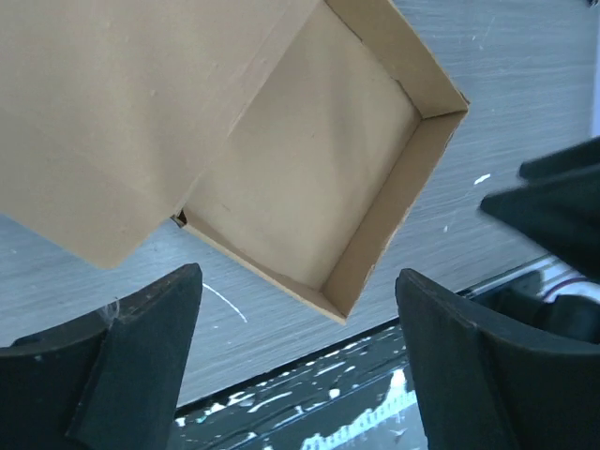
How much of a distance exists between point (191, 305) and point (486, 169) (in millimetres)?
481

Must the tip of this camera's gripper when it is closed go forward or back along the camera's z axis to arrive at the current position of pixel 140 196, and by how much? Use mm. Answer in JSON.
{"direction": "forward", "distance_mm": 94}

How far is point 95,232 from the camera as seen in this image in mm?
231

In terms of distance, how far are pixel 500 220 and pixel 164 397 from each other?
21.2cm

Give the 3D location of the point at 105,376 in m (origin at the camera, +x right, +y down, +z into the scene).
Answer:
(-0.042, 0.032, 0.078)

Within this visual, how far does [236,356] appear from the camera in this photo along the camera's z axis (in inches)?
14.49

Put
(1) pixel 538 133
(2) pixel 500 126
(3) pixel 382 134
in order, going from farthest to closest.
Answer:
(1) pixel 538 133 > (2) pixel 500 126 > (3) pixel 382 134

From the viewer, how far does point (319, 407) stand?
0.426m

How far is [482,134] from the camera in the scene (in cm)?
48.6

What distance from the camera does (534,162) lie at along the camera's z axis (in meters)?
0.274

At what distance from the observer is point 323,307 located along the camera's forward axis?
1.128 feet

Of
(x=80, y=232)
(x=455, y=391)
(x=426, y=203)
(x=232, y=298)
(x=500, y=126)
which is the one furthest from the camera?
(x=500, y=126)

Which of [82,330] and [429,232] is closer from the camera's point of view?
[82,330]

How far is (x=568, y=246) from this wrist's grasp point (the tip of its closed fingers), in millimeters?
163

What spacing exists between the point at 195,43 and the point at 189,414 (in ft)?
1.072

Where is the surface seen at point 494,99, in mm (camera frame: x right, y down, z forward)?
(260, -170, 487)

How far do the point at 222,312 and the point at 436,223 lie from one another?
0.951 feet

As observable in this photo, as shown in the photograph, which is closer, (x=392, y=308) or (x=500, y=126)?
(x=392, y=308)

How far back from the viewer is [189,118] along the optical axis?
0.822 feet

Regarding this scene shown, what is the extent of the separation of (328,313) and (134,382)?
25.6 centimetres

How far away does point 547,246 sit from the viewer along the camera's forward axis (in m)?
0.213

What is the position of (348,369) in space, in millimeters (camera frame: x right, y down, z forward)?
(57, 172, 439)

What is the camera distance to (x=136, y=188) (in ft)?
0.792

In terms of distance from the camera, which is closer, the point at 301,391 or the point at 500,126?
the point at 301,391

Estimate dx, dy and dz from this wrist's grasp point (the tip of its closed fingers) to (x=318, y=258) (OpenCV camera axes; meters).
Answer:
(0.021, 0.017, 0.245)

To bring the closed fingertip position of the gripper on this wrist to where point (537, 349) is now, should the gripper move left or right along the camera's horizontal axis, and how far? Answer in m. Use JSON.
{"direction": "right", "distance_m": 0.044}

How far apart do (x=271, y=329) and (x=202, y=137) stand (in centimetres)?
21.4
